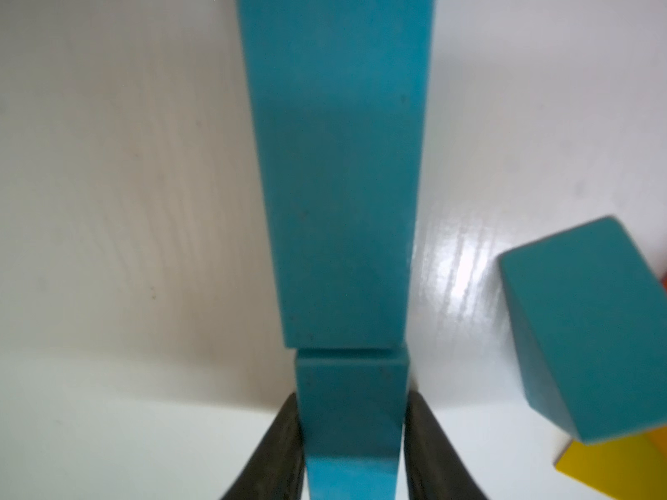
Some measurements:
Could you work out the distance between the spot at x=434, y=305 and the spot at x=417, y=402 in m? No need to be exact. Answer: 0.03
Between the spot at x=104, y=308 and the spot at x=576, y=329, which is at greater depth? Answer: spot at x=104, y=308
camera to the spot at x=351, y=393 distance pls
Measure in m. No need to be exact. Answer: 0.07
